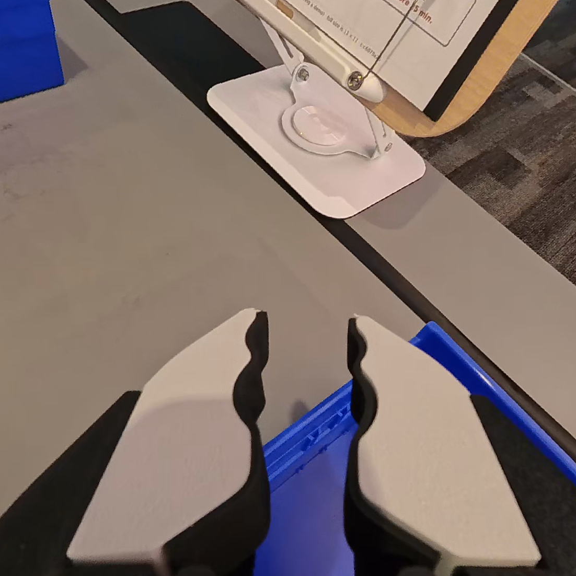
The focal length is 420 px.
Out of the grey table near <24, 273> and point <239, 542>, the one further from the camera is the grey table near <24, 273>.
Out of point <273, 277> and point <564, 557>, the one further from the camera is point <273, 277>.
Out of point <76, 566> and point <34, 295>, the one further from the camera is point <34, 295>.
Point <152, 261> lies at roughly 0.375 metres from the camera.
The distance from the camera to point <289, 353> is 0.342 metres.
